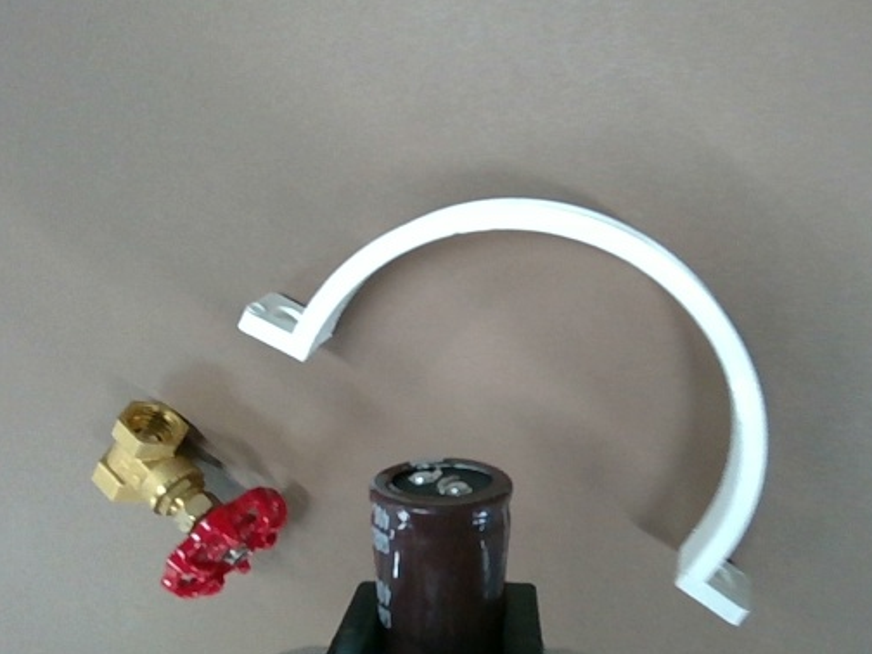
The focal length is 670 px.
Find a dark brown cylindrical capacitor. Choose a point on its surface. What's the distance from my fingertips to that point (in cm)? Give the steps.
Where the fingertips would meet: pixel (444, 645), depth: about 16.4 cm
Dark brown cylindrical capacitor: pixel (440, 512), depth: about 12.5 cm
Forward = object depth - fingertip depth = 12.5 - 16.4 = -3.9 cm
Right of the fingertips: about 0.2 cm
Down from the fingertips: about -4.0 cm
Distance = sqrt(forward^2 + right^2 + down^2) = sqrt((-3.9)^2 + 0.2^2 + (-4.0)^2) = 5.6 cm
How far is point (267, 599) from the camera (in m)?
0.298
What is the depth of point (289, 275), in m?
0.241
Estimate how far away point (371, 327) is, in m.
0.242
